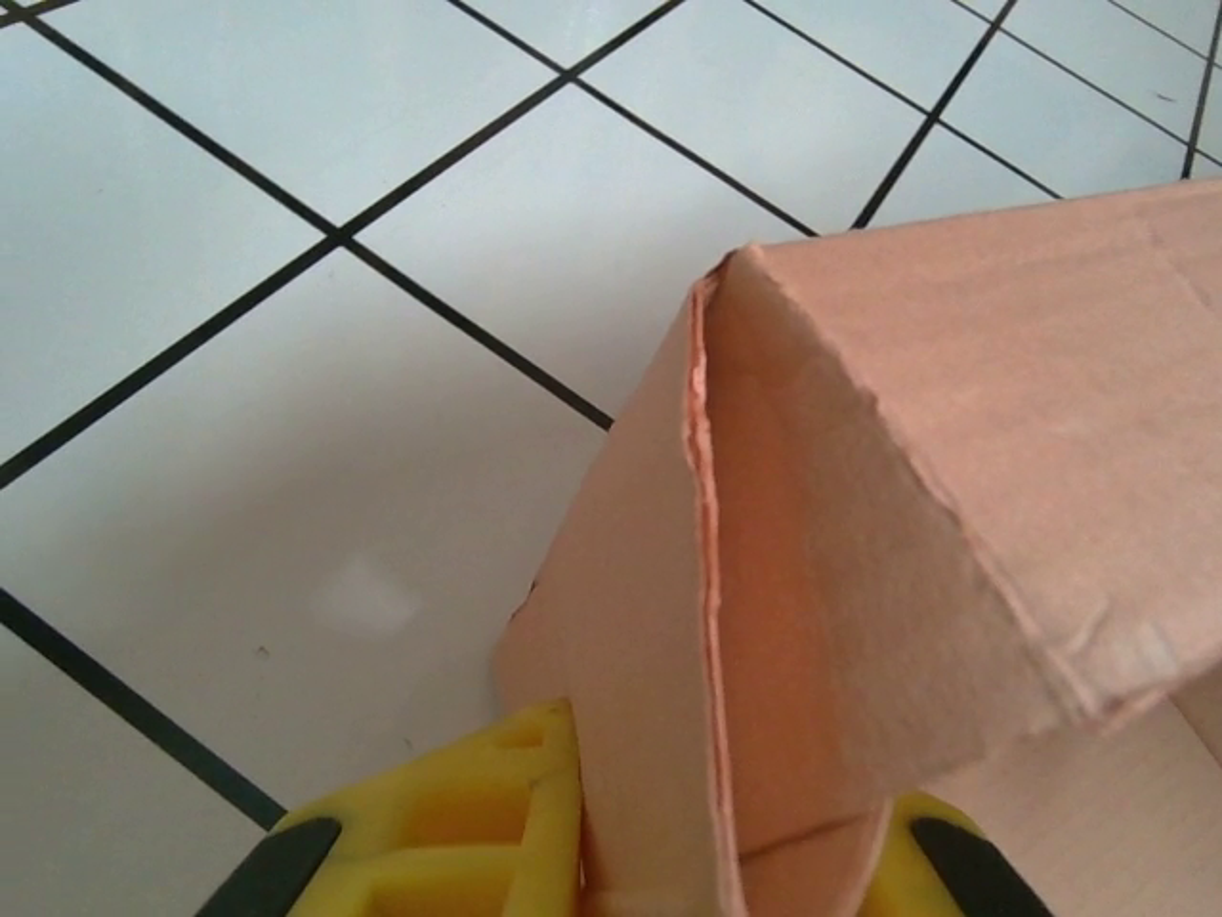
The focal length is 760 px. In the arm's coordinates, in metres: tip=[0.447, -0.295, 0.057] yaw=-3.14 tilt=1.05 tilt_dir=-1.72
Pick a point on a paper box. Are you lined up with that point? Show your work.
Paper box: pixel (898, 497)
Spot straight below the gripper: (618, 737)
Offset right in the picture ≈ 0.009 m
Offset up in the picture ≈ 0.008 m
Picture right, in the arm's axes = (cos(yaw), sin(yaw)) = (cos(-3.14), sin(-3.14)) = (-1.000, -0.002)
Picture up, in the arm's axes = (-sin(yaw), cos(yaw)) = (0.002, -1.000)
Move = offset right * picture right + offset up * picture up = 0.009 * (-1.000, -0.002) + 0.008 * (0.002, -1.000) = (-0.009, -0.008) m
Goal = tip + move = (0.447, -0.295) + (-0.009, -0.008) = (0.438, -0.303) m
Length of the move = sqrt((-0.009)^2 + (-0.008)^2) = 0.012 m
Lined up (within 0.02 m)? 0.012 < 0.02, so yes
